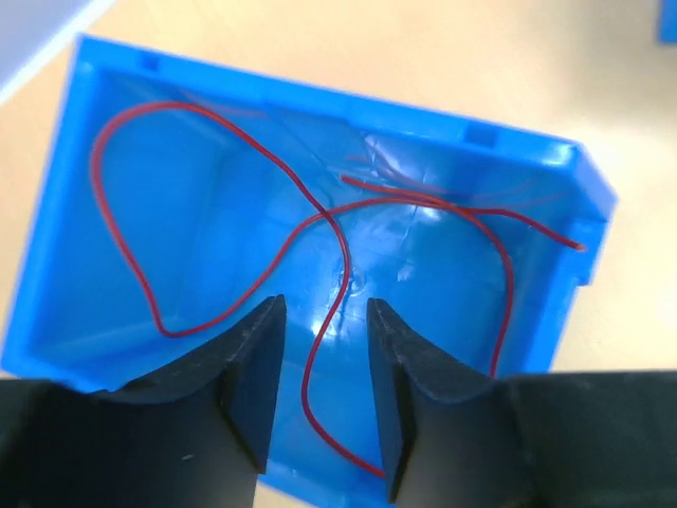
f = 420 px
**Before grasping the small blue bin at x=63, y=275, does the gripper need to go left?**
yes

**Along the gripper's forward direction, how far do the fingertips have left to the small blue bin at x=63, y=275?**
0.030m

